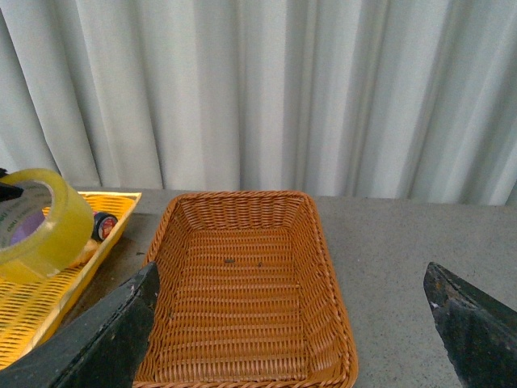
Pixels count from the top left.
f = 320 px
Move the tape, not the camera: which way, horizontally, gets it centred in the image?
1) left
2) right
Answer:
2) right
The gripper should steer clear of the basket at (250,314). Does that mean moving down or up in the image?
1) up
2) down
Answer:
1) up
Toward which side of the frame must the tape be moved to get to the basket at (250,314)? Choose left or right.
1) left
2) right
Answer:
2) right
